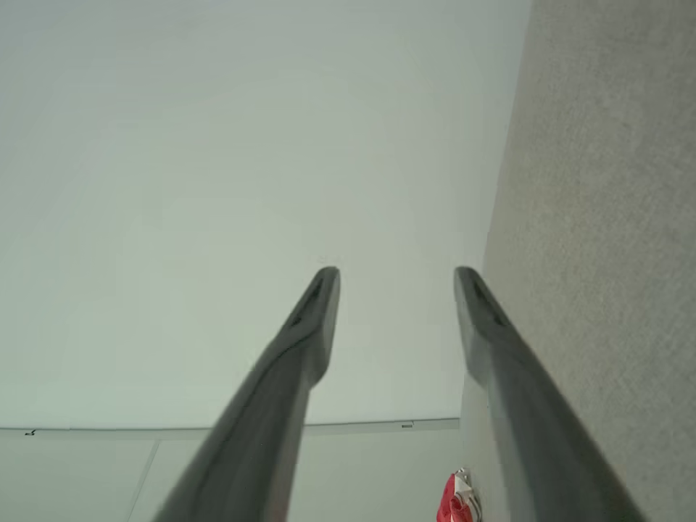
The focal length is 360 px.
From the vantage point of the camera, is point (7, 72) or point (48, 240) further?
point (48, 240)

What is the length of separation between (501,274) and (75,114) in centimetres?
71.0

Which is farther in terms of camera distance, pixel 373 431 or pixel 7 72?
pixel 373 431

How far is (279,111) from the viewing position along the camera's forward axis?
0.580m

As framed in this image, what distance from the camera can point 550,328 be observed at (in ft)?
0.832

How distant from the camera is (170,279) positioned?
2.697 feet

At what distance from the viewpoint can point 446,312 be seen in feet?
2.703

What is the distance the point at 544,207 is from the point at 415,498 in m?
1.014

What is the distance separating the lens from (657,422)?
0.499 feet

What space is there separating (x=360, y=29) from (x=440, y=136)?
200 millimetres

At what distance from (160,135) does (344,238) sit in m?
0.361

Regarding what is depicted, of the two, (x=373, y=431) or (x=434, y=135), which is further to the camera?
(x=373, y=431)

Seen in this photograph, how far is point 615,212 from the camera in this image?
173 millimetres

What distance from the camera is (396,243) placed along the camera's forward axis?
71.5 centimetres

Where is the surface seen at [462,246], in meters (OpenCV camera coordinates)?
(0.235, -0.031, 0.705)

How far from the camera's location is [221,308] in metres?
0.867

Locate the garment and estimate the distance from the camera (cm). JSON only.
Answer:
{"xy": [454, 499], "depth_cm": 51.1}

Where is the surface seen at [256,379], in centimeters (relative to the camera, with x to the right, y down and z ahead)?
(-1.9, 2.5, 7.7)
